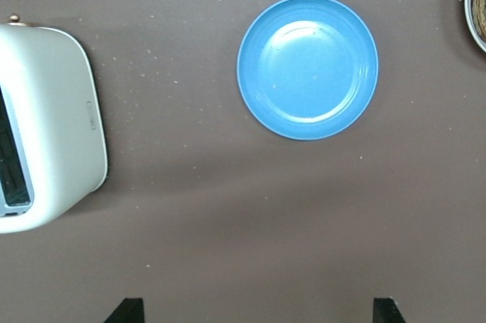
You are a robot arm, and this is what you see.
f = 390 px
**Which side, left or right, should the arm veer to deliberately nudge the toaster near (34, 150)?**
Left.

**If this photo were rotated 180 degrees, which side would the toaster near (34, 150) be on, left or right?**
Right.

